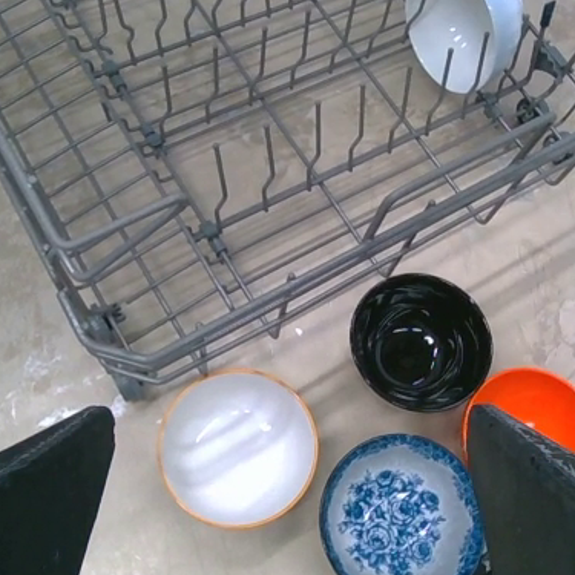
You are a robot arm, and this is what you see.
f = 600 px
### How far does the TCP still need to travel forward to reach the level of the orange-red bowl located at (534,396)? Reply in plain English.
Estimated 7.6 inches.

### The orange-red bowl located at (534,396) is on the left or the right of the end effector? Reply in plain English.
Right for the orange-red bowl located at (534,396).

### Does the TCP fall short of the blue-and-white patterned bowl located at (400,520) after 9 inches along its heading? Reply YES or NO.
NO

### To get my fingers lined up with the white bowl located at (238,443), which way and how far do I move sideways? Reply in plain English.
2.2 inches to the left.

### How much farther forward along the approach axis is the glossy black bowl located at (417,336) than the fingertips? Reply in plain English.
Around 9.7 inches forward.

